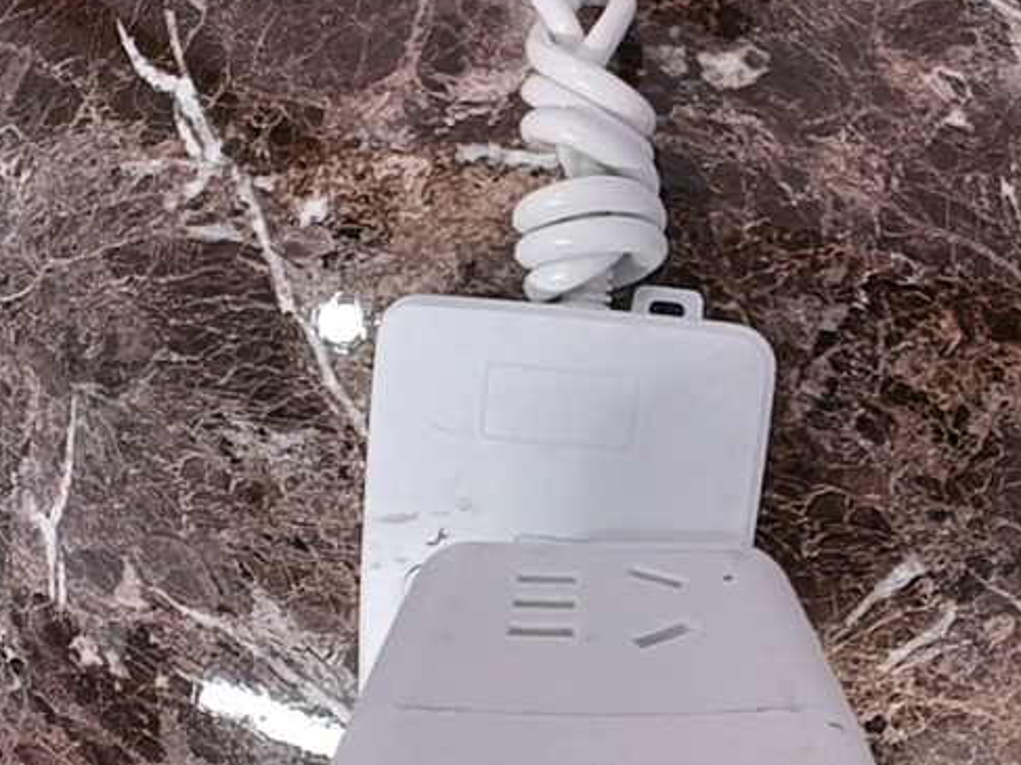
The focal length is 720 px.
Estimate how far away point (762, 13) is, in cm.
15.1
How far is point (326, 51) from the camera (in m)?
0.163
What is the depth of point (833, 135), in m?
0.153
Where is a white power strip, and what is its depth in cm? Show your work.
Position in the image: (527, 422)
Edges: (365, 486), (756, 516)
Span in the image = sqrt((756 - 365)^2 + (516 - 486)^2) = 392 px
Actual span: about 7.7 cm
Distance = focal length * actual span / span in the image = 720 * 7.7 / 392 = 14.1 cm
